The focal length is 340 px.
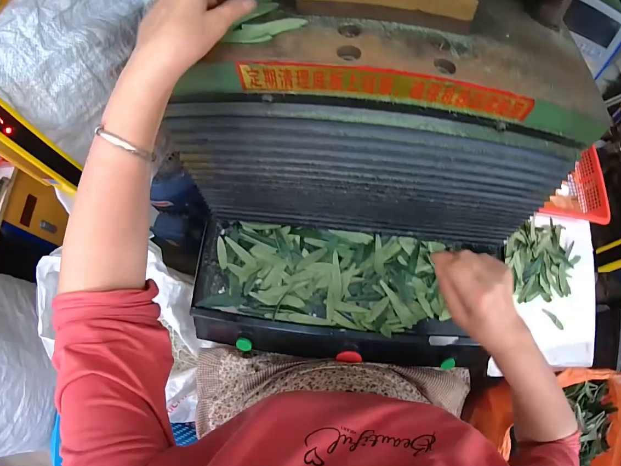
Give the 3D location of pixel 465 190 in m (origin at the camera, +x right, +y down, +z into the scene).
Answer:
(0.190, -0.050, 0.380)

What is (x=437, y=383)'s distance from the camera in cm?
47.8

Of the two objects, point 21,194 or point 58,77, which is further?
point 21,194

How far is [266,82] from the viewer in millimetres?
283

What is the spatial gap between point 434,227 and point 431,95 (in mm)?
249

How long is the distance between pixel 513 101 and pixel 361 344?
1.250 ft

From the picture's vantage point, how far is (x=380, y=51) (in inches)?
10.12

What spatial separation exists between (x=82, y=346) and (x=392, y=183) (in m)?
0.35

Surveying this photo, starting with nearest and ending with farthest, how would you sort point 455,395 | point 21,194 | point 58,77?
point 58,77
point 455,395
point 21,194

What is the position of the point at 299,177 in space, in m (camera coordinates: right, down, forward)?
(-0.012, -0.066, 0.404)

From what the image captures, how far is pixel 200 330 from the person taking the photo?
62.8 centimetres

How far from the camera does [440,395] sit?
18.26 inches

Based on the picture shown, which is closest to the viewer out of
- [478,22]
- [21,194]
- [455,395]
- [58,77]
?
[58,77]

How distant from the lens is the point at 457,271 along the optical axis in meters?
0.30

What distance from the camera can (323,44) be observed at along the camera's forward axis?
25.9 cm

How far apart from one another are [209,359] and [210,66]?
0.43 meters

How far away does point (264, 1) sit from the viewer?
0.28 metres

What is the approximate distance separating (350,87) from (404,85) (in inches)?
1.92

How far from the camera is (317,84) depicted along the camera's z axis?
28.2 centimetres

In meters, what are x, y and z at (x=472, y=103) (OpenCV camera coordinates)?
(0.152, -0.118, 0.271)

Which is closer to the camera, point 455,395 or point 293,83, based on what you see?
point 293,83

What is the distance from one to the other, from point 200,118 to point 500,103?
0.997 ft

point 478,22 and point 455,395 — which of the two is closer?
point 478,22
